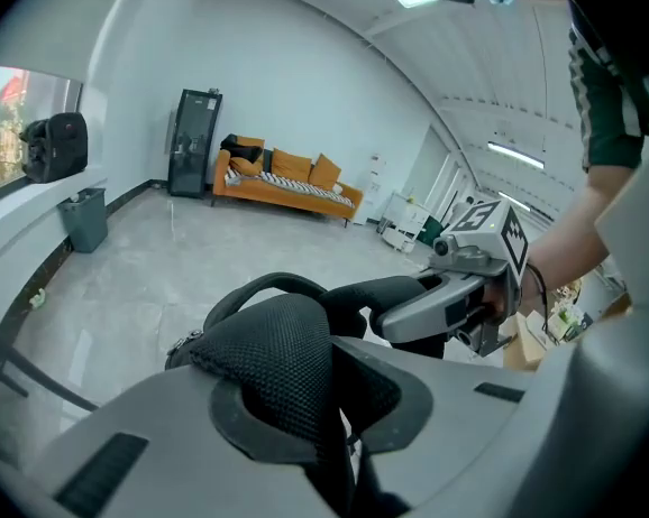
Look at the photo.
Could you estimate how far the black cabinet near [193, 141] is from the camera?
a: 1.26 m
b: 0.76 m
a
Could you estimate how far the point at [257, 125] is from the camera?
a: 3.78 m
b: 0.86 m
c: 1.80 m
c
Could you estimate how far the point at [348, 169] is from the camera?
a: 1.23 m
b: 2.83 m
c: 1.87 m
b
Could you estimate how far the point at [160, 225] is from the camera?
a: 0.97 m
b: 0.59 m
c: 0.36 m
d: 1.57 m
a
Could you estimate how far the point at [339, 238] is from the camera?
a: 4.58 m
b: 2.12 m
b
